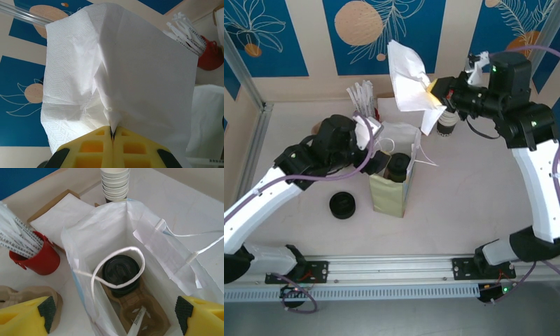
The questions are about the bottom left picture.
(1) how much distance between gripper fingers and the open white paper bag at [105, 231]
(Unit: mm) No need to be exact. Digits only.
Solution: 185
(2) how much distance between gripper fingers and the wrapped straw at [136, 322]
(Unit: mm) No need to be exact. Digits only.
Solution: 184
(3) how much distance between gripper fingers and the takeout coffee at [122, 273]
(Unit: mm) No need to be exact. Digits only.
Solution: 214
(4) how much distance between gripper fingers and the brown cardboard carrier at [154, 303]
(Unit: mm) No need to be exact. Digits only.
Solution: 293
